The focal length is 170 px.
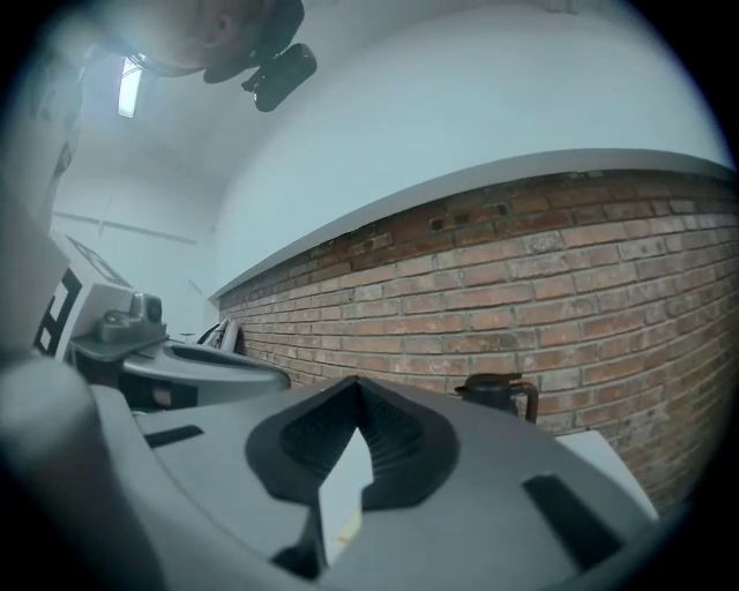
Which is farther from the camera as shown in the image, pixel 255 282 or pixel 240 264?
pixel 255 282

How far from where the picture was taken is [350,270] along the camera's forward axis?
644mm

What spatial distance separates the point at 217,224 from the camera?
1.639 m

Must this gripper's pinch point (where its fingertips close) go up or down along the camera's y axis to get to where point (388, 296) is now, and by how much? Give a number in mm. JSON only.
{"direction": "up", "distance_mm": 48}

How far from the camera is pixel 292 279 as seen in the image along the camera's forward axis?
0.841 meters

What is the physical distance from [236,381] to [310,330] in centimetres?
68.0

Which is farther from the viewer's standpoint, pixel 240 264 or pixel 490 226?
pixel 240 264

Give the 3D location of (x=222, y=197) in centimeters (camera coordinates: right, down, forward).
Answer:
(-194.9, -131.2, 179.1)

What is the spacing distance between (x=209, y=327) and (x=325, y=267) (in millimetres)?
1842

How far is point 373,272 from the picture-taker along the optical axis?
59.0 centimetres

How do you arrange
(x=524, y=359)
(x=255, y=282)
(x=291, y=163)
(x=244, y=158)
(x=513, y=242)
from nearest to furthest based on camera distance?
(x=524, y=359)
(x=513, y=242)
(x=291, y=163)
(x=255, y=282)
(x=244, y=158)

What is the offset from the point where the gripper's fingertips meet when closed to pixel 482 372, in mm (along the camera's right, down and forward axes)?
(306, 148, 276)

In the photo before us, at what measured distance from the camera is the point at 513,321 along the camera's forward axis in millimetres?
356

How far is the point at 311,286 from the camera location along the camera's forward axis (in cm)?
75.6

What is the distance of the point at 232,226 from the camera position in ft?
3.915

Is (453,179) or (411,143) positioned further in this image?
(411,143)

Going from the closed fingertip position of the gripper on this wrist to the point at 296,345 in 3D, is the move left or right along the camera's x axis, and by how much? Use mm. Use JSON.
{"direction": "left", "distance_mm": 327}

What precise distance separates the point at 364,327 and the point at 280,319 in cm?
54.0

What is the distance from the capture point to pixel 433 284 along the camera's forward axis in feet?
1.571

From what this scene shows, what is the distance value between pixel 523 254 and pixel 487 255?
95 millimetres

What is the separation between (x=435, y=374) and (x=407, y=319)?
180 millimetres

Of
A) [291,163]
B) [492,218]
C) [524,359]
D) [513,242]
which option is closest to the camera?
[524,359]

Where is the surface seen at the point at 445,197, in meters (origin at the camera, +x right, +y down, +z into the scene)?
(0.241, -0.296, 0.469)

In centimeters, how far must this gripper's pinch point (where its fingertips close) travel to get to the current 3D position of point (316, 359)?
66.3

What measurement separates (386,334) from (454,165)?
1.639ft

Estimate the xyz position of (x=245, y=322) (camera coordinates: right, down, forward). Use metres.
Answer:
(-0.905, 0.210, 1.152)

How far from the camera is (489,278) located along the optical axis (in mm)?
398
